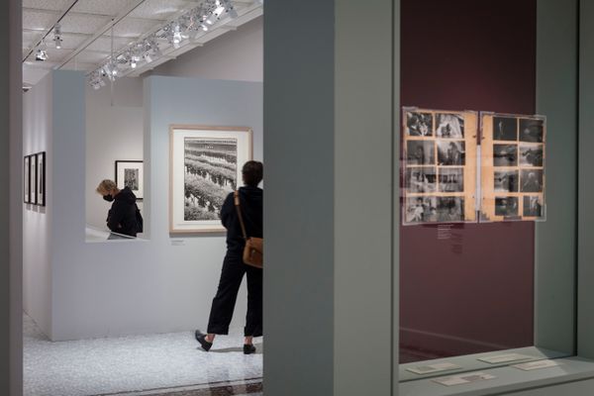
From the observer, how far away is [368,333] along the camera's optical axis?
3.06 metres

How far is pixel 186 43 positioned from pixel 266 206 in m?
11.8

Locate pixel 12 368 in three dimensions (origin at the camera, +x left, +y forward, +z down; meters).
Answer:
(1.55, 4.30, 0.93)

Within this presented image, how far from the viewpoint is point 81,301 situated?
27.8ft

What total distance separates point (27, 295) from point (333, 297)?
26.0ft

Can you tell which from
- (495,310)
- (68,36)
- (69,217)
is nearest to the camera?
(495,310)

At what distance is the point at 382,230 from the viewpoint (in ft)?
10.1

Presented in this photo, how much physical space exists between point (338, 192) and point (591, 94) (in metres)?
1.69

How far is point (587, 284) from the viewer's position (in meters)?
3.94

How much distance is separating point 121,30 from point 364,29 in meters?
11.6

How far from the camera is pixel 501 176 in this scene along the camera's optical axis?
3.75 meters

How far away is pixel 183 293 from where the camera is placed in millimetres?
8938

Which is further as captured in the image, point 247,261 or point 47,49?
point 47,49

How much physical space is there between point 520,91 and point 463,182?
0.64 m

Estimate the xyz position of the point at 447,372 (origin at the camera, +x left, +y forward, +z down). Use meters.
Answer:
(-0.68, 3.57, 0.79)

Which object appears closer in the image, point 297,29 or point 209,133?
point 297,29

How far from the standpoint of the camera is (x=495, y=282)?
3828 millimetres

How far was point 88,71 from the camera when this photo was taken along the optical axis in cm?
1864

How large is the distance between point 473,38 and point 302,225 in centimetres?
132

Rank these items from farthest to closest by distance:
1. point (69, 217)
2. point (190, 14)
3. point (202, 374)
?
point (190, 14) > point (69, 217) > point (202, 374)

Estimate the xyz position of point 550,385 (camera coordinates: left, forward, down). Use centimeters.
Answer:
(-117, 362, 86)

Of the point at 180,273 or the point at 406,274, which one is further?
the point at 180,273

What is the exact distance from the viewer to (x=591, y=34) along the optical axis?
3.91m
